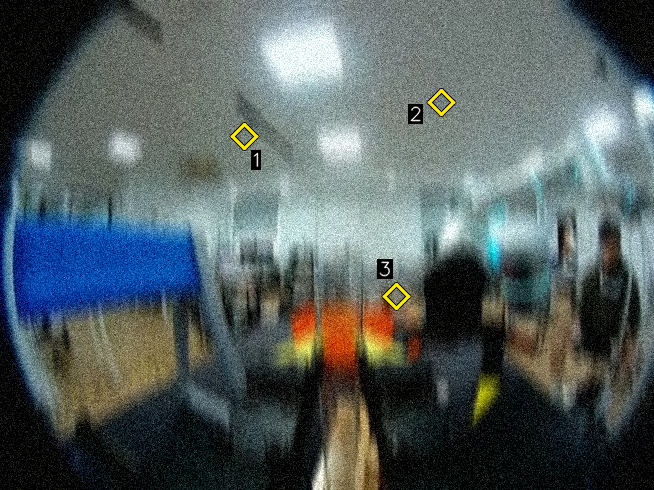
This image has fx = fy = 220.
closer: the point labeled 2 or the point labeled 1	the point labeled 2
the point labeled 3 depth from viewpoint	3.35 m
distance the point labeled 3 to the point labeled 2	2.85 m
